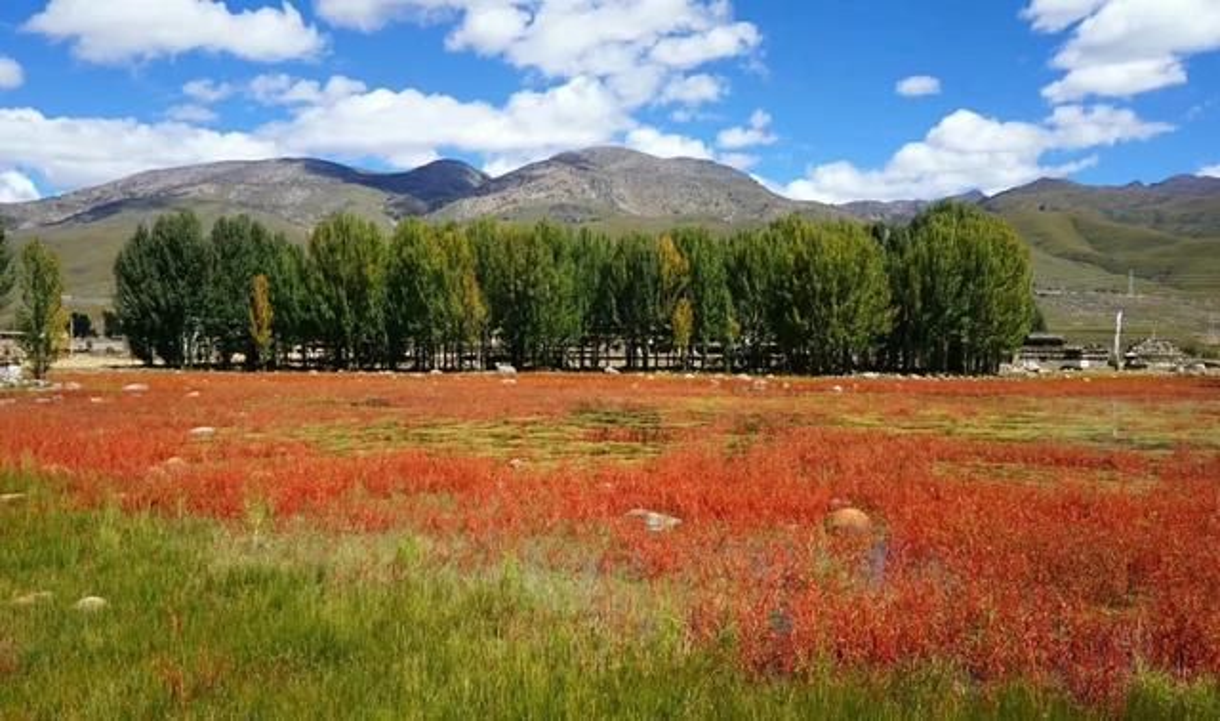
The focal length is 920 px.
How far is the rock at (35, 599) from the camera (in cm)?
830.5
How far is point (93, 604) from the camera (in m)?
8.070
